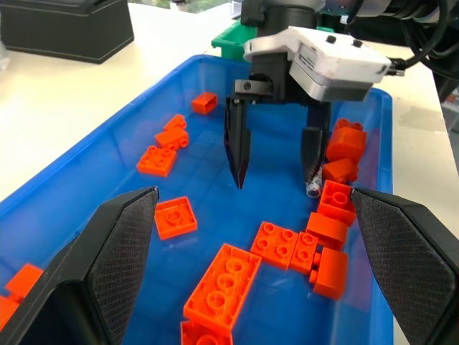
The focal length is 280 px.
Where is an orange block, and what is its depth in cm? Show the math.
Pixel: (214, 305)
Edges: (201, 279), (245, 297)
Apparent size = √((245 − 201)² + (297 − 279)²) = 48 px
Physical size ≈ 3.1 cm
Depth = focal length × physical size ÷ apparent size = 280 × 3.1 ÷ 48 = 18.1 cm
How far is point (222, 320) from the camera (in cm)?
16.2
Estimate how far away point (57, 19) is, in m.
0.437
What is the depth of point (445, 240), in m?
0.064
